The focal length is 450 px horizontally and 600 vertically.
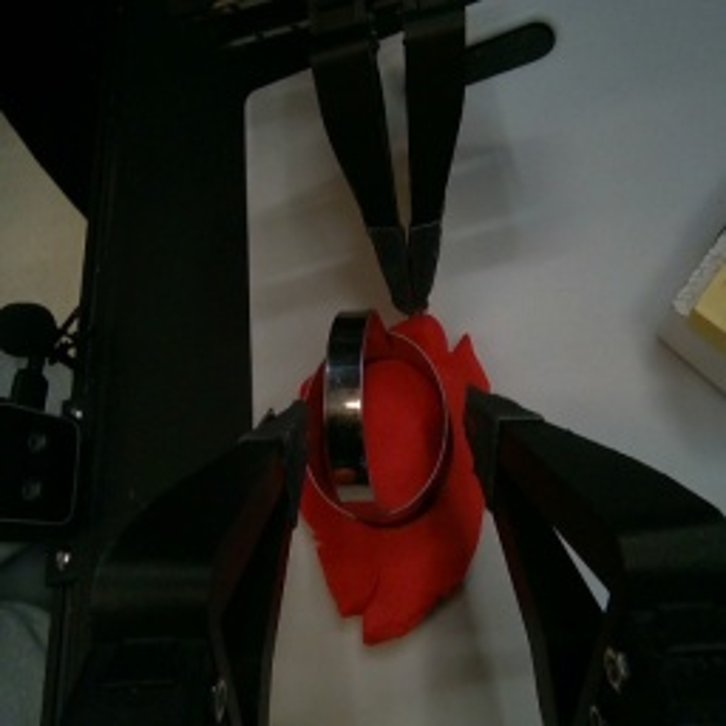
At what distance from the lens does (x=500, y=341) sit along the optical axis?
203 mm

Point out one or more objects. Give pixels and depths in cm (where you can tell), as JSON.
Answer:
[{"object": "dough", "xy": [395, 540], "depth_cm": 17.9}, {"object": "ring", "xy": [355, 412]}]

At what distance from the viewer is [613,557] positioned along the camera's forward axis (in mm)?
72

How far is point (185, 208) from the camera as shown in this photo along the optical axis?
0.897 ft

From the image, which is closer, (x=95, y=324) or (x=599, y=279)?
(x=599, y=279)

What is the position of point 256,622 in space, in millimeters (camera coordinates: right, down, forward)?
(-26, 46, 104)

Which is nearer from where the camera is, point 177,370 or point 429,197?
point 429,197

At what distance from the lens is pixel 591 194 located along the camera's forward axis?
21.5 cm

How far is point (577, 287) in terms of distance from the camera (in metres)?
0.202

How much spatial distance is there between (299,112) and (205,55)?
0.095m

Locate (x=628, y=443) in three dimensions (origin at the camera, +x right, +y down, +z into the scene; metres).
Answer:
(0.106, 0.025, 0.178)

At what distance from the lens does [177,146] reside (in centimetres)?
29.2

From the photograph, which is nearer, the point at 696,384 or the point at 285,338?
the point at 696,384

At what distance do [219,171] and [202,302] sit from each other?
6.9cm

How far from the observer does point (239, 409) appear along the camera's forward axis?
22.3 centimetres

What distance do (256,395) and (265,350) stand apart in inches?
0.74

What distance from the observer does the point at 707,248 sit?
0.194 metres

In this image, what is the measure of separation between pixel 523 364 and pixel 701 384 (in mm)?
69
